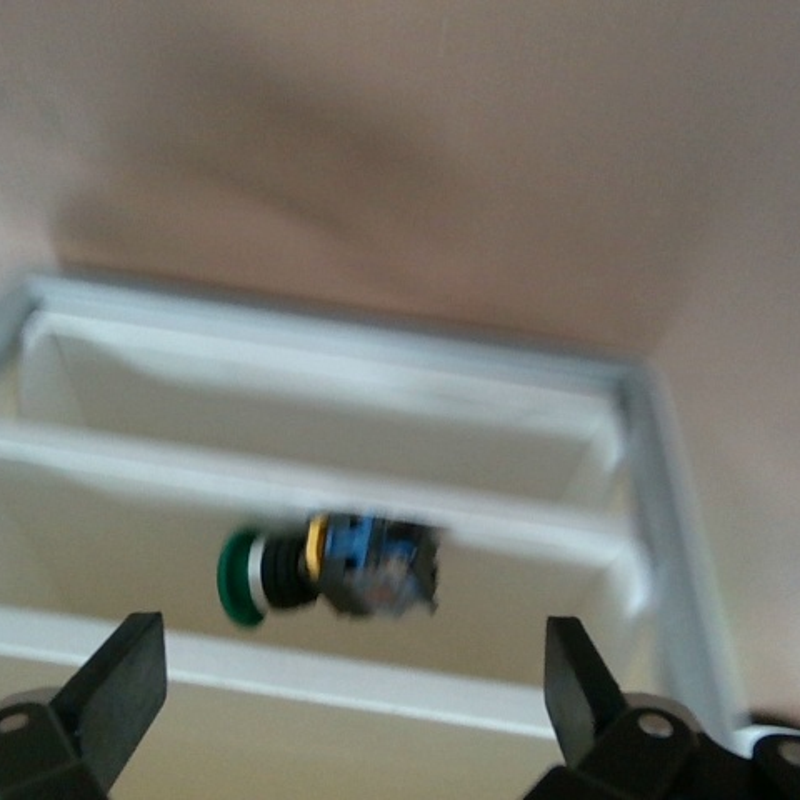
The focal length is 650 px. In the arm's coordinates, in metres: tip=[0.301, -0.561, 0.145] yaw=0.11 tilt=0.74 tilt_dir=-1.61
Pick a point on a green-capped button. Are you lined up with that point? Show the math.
Green-capped button: pixel (332, 567)
Where the gripper would land if lowered vertically: (417, 286)
Error right in the picture ≈ -0.017 m
Error up in the picture ≈ -0.039 m
Picture right, in the arm's axes = (cos(yaw), sin(yaw)) = (cos(0.11), sin(0.11)) = (0.994, 0.110)
Picture up, in the arm's axes = (-sin(yaw), cos(yaw)) = (-0.110, 0.994)
Move = error right × picture right + error up × picture up = -0.017 × (0.994, 0.110) + (-0.039) × (-0.110, 0.994) = (-0.013, -0.041) m
New position = tip + move = (0.301, -0.561) + (-0.013, -0.041) = (0.288, -0.602) m
Distance to move = √((-0.013)² + (-0.041)²) = 0.043 m
Lined up (within 0.02 m)? 0.043 ≥ 0.02, so no
